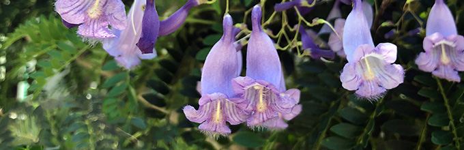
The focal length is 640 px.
**Grasp planning: width of the green leaf at (x=346, y=130)?**
0.7 centimetres.

**How long do you think the flower tube at (x=262, y=78) is?
A. 10.1 centimetres
B. 6.9 centimetres
C. 3.2 centimetres
D. 4.7 centimetres**
D. 4.7 centimetres

**Measure the hanging flower at (x=219, y=88) for me, longest side.
A. 1.1 centimetres
B. 1.8 centimetres
C. 2.9 centimetres
D. 4.8 centimetres**
D. 4.8 centimetres

**Tell me the distance between the camera and the hanging flower at (x=219, y=88).
A. 11.3 centimetres
B. 24.6 centimetres**
B. 24.6 centimetres

**Which is further off, the green leaf at (x=346, y=130) or the flower tube at (x=262, y=78)?
A. the flower tube
B. the green leaf**
B. the green leaf

